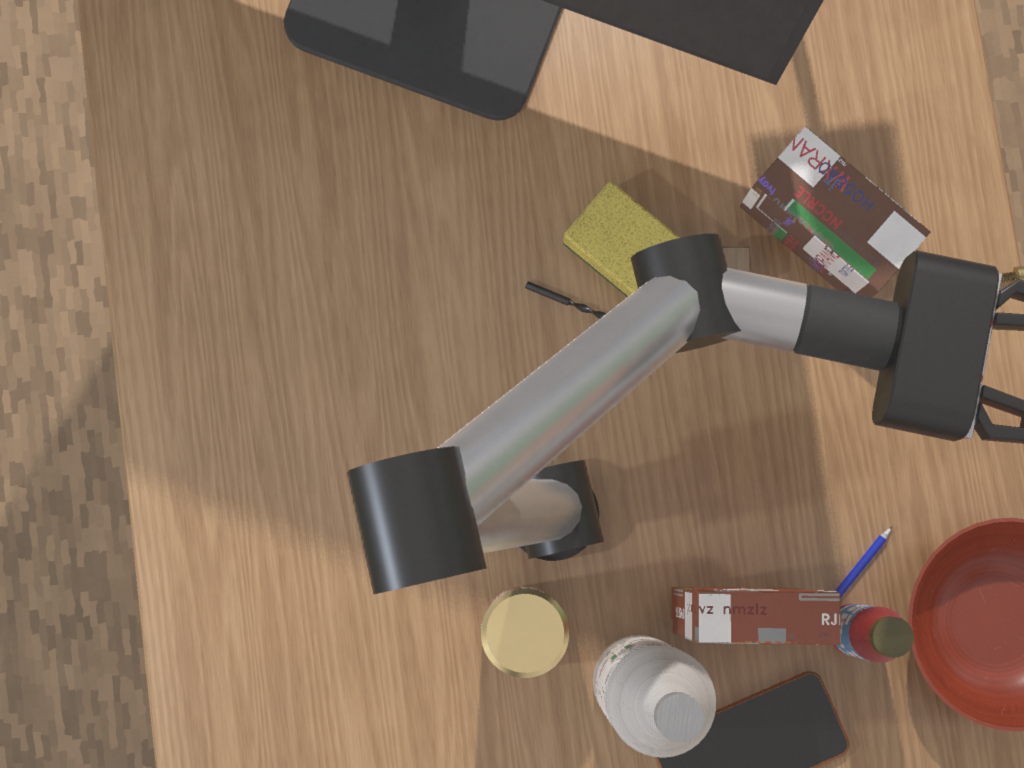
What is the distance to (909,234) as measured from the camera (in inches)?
48.19

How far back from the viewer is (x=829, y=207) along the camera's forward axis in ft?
4.024

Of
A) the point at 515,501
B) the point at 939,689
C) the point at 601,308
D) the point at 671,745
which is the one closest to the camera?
the point at 515,501

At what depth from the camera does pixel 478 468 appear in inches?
30.41

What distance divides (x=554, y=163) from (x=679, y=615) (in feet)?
1.298

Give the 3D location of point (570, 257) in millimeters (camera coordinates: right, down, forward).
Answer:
(49, -107, 1298)

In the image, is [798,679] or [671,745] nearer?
[671,745]

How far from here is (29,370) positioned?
221.5 centimetres

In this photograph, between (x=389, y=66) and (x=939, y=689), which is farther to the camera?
(x=389, y=66)

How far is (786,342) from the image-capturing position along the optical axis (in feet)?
3.081

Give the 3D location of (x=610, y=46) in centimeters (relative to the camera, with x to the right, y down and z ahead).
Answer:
(8.5, -29.0, 132.0)

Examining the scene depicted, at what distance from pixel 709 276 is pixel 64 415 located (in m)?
1.492

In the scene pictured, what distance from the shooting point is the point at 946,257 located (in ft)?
3.076

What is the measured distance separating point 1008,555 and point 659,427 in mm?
303

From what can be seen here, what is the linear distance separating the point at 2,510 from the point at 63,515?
88 millimetres

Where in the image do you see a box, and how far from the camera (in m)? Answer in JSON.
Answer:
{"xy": [756, 615], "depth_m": 1.086}

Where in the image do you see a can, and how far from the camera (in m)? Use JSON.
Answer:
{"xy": [524, 632], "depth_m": 1.141}

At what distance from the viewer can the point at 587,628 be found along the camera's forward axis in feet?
4.141

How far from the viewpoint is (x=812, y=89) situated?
4.318 ft
